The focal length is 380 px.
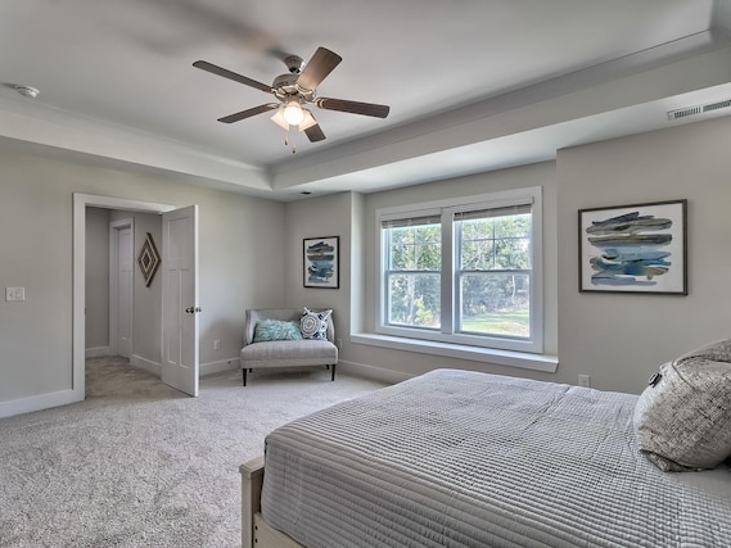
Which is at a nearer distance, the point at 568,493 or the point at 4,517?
the point at 568,493

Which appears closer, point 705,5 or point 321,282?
point 705,5

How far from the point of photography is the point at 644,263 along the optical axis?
2949mm

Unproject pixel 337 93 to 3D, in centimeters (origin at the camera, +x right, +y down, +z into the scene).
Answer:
(-22, -139, 294)

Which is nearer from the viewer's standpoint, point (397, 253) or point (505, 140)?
point (505, 140)

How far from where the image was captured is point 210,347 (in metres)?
4.88

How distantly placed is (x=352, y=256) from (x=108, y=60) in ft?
10.3

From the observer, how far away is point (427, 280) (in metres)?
4.65

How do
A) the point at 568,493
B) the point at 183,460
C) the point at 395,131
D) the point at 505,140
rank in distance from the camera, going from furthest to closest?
the point at 395,131
the point at 505,140
the point at 183,460
the point at 568,493

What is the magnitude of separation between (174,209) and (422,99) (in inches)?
119

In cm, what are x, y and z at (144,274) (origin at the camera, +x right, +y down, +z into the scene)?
(-299, 0, 516)

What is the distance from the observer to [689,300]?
2793 millimetres

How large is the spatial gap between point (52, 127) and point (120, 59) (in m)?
1.38

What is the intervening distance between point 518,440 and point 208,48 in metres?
2.68

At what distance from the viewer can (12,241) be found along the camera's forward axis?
135 inches

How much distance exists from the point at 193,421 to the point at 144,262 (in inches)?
110

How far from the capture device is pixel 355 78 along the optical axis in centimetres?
272

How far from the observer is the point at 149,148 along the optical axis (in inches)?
151

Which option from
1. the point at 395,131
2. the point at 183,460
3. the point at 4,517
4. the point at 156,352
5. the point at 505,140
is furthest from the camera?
the point at 156,352

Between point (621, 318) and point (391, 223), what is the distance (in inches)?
106

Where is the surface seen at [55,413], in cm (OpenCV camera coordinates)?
(-277, 125, 340)

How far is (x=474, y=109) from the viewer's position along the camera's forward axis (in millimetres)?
3157

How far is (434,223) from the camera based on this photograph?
14.9 ft
